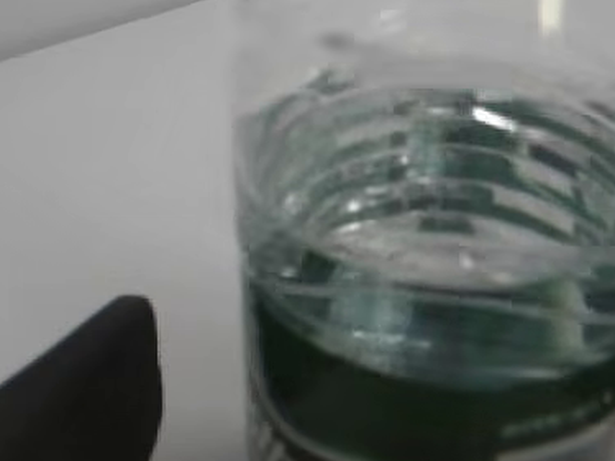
* **the bottle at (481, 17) left-right offset from the fingertips:** right by 34 millimetres
* **forward distance from fingertips along the approach axis to the bottle:** 314 millimetres
